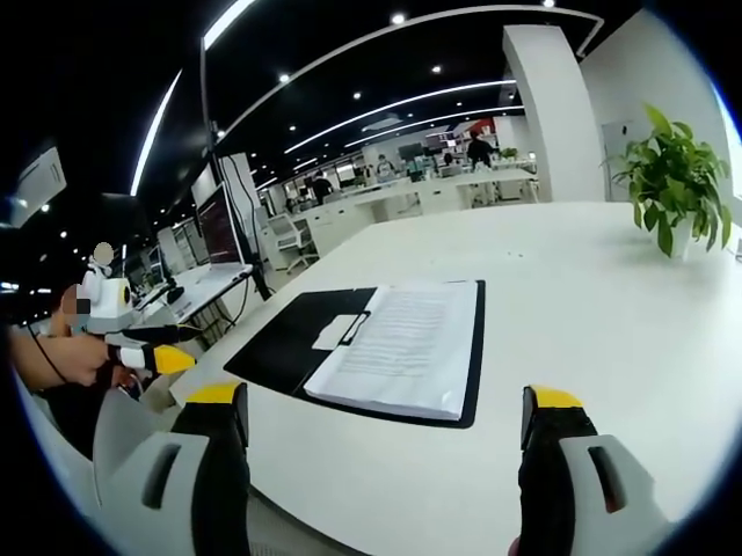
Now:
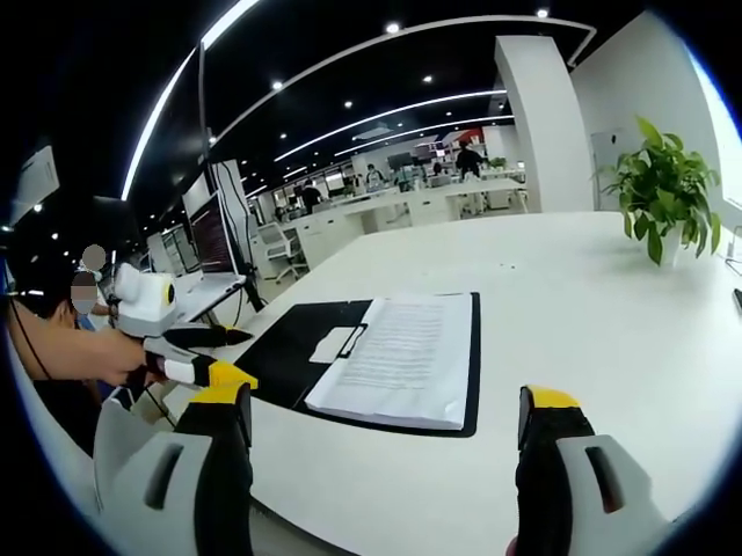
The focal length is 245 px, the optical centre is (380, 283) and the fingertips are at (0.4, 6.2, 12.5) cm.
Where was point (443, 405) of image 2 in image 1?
[441, 394]
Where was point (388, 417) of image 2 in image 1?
[387, 405]
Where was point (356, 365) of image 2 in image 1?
[357, 352]
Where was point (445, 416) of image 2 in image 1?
[443, 405]
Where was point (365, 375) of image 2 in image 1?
[366, 362]
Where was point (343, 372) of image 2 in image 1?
[344, 359]
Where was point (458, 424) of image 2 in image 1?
[456, 414]
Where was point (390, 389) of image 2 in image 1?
[389, 377]
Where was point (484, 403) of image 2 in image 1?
[482, 394]
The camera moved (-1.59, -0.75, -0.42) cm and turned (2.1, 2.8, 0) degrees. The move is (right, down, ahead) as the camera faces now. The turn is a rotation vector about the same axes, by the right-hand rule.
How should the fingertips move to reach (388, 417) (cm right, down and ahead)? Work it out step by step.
Same point in image 1: (387, 405)
Lens distortion: too large to triangulate
Depth by eye ≈ 25.9 cm
Right of the camera ≈ 1.0 cm
Down from the camera ≈ 15.9 cm
Offset = (right, down, depth) − fingertips = (1.0, 15.9, 25.9) − (0.4, 6.2, 12.5) = (0.6, 9.7, 13.4) cm
Would closing now pinch that exact spot? no
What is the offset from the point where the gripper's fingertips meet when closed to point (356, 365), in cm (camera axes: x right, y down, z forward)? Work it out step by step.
Same point in image 1: (357, 352)
Lens distortion: small
With the camera's turn undone = (357, 352) rotated by (-2.1, -2.8, 0) degrees = (345, 362)
Shift in x = 345 − 356 = -11 px
Pixels from centre = 345 − 380 = -35 px
Depth = (focal length × move right − pixels from centre × move ahead) / shift = (245 × (-1.59) − (-35) × (-0.42)) / (-11) = (-389.55 − 14.7) / (-11) = -404.25 / (-11) = 36.8 cm
Right of the camera ≈ -3.8 cm
Down from the camera ≈ 12.9 cm
Offset = (right, down, depth) − fingertips = (-3.8, 12.9, 36.8) − (0.4, 6.2, 12.5) = (-4.2, 6.7, 24.3) cm
Would closing now pinch that exact spot? no
